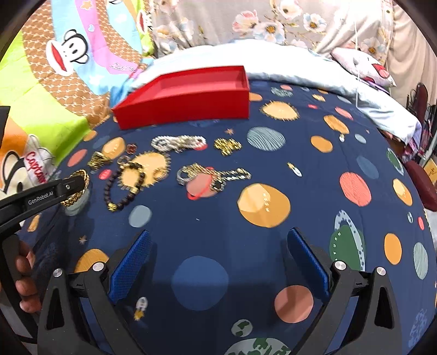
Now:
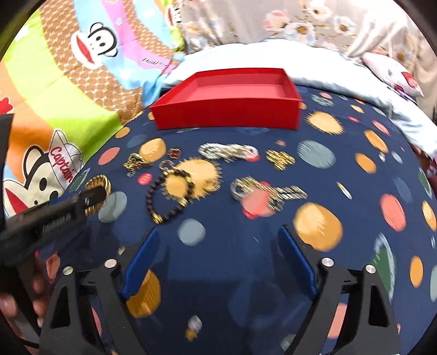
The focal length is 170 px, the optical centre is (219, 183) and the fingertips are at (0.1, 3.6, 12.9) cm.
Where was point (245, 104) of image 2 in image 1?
[197, 99]
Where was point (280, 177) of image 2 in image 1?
[226, 162]
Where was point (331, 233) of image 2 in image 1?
[277, 210]
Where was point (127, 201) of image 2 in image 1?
[89, 195]
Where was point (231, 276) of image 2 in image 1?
[173, 253]
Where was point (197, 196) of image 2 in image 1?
[147, 184]
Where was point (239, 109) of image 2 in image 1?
[190, 103]
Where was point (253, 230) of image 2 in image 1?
[194, 210]
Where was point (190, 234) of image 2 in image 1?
[138, 218]
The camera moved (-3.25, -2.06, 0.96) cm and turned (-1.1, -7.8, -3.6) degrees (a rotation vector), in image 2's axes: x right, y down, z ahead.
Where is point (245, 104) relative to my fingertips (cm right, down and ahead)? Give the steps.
Same point in image 1: (197, 99)
Lens distortion: too large to triangulate
Depth ≈ 21.7 cm
Right of the camera ≈ 3.6 cm
Down from the camera ≈ -11.0 cm
Offset = (right, down, depth) - fingertips = (3.6, -11.0, 21.7) - (0.1, 3.6, 12.9) = (3.5, -14.6, 8.8) cm
Between the fingers? no
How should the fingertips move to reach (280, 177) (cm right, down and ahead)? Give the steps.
Same point in image 1: (226, 162)
Lens distortion: too large to triangulate
Depth ≈ 17.8 cm
Right of the camera ≈ 6.7 cm
Down from the camera ≈ -0.7 cm
Offset = (right, down, depth) - fingertips = (6.7, -0.7, 17.8) - (0.1, 3.6, 12.9) = (6.6, -4.3, 4.9) cm
Between the fingers? no
